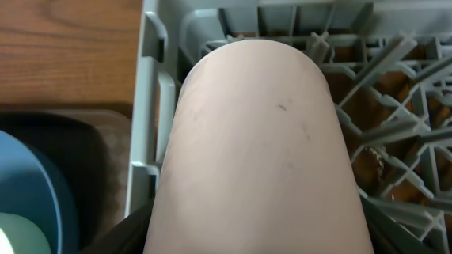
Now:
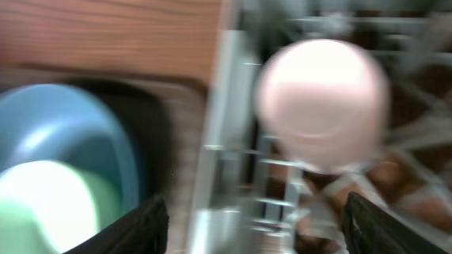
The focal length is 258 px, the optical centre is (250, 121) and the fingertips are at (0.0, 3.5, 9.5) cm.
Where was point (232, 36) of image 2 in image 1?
[145, 63]
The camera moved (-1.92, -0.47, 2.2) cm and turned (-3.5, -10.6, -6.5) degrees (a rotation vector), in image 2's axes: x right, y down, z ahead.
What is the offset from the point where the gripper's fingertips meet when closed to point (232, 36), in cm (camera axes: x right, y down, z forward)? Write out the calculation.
Same point in image 1: (145, 63)
Lens distortion: small
Without the rotation = (145, 63) rotated by (3.5, 10.6, 6.5) degrees = (204, 41)
Disparity in x = 204 - 232 = -28 px
Pixels from centre = 204 - 250 = -46 px
Depth = (focal length * move right - pixels from centre * move ahead) / disparity = (258 * (-1.92) - (-46) * 2.2) / (-28) = (-495.36 - (-101.2)) / (-28) = -394.16 / (-28) = 14.1 cm
Right of the camera = (x - centre x) * depth / focal length = (232 - 250) * 14.1 / 258 = -1.0 cm
Down from the camera = (y - centre y) * depth / focal length = (36 - 121) * 14.1 / 258 = -4.6 cm
Offset = (right, down, depth) - fingertips = (-1.0, -4.6, 14.1) - (0.0, 3.5, 9.5) = (-1.0, -8.1, 4.6) cm
Between the fingers? no
